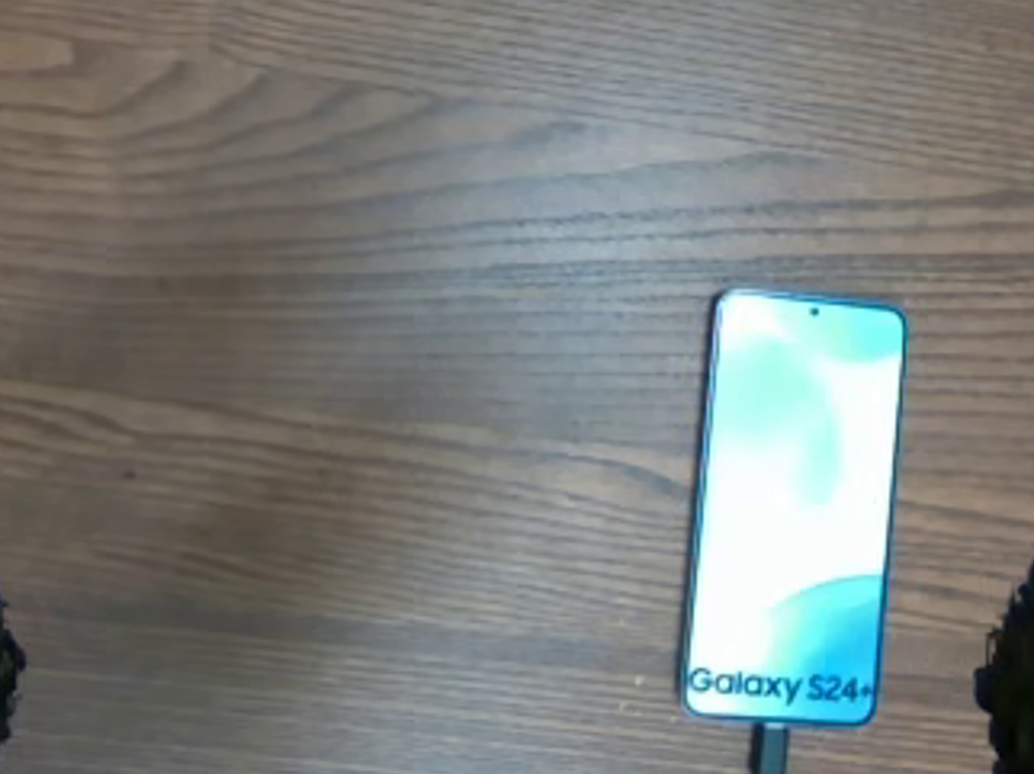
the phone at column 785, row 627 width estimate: 7.4 cm.
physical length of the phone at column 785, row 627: 15.7 cm.
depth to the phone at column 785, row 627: 38.6 cm.
